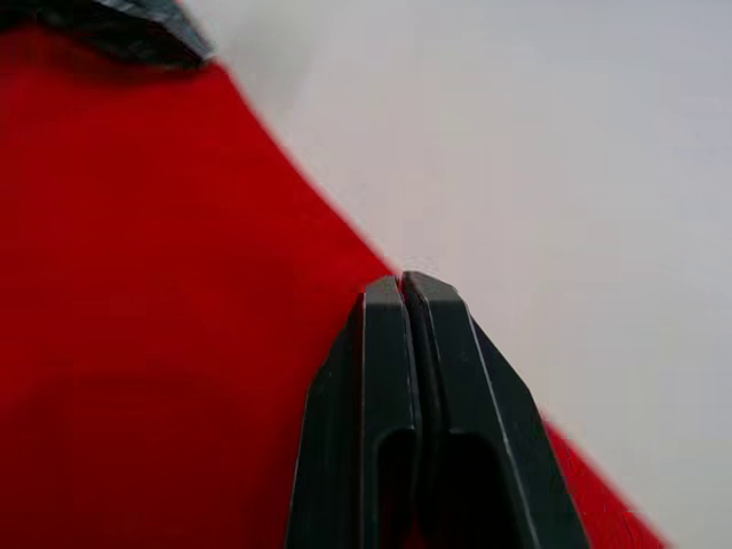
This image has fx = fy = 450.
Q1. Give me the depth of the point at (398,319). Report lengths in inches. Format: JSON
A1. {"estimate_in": 2.8}

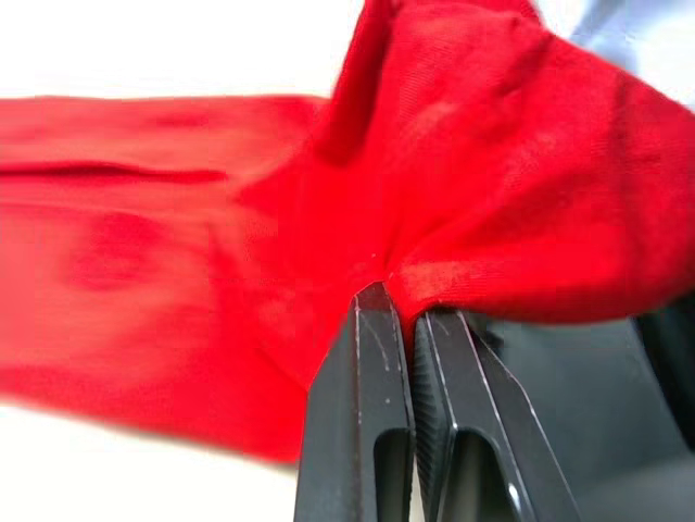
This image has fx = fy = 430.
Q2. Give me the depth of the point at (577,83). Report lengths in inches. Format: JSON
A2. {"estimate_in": 3.5}

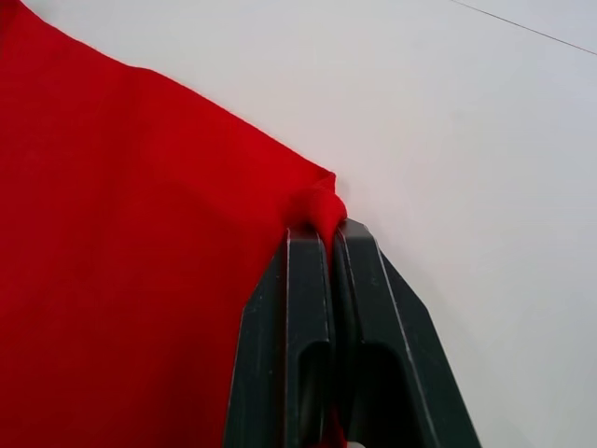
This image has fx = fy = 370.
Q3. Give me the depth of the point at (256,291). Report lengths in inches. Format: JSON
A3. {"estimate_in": 2.6}

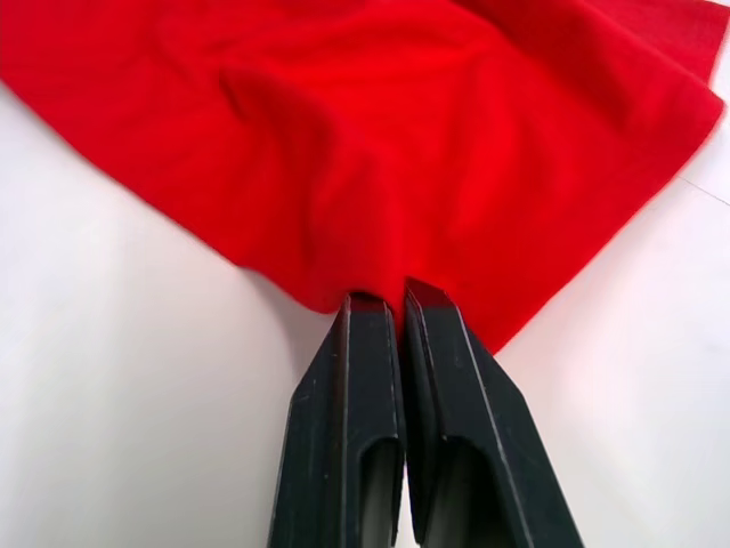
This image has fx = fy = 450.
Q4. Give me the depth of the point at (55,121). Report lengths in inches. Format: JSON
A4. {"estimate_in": 6.8}

